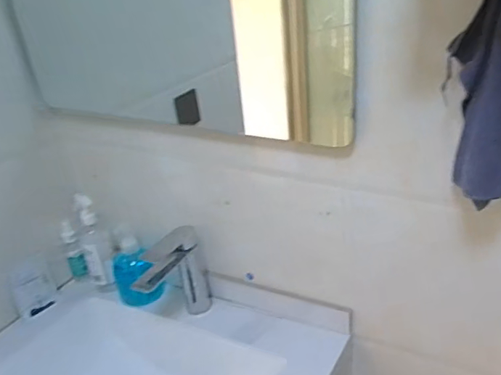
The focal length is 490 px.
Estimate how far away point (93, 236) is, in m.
0.931
